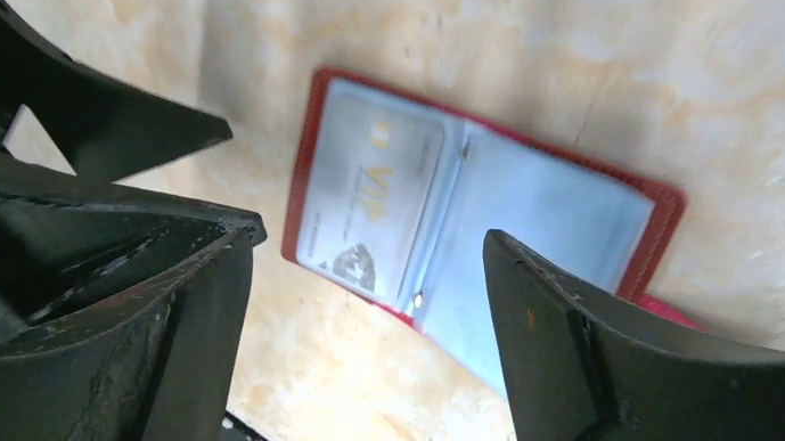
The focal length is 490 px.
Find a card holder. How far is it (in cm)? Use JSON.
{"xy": [418, 176], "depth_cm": 20.9}
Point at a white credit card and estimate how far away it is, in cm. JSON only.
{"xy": [378, 144], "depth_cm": 21.6}
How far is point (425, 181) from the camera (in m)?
0.21
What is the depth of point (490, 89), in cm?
19.7
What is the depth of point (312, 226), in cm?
24.2
